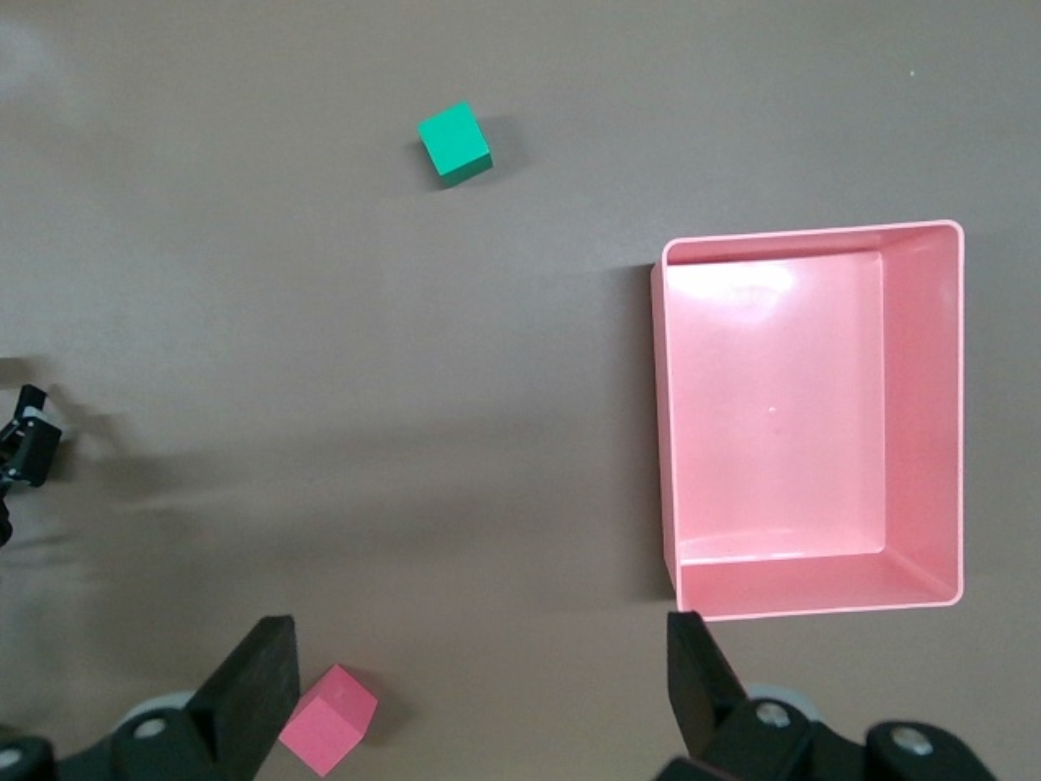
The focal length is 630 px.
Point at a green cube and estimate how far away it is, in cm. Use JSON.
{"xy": [452, 139], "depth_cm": 54.8}
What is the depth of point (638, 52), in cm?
58.3
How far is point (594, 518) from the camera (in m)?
0.630
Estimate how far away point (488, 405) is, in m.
0.620
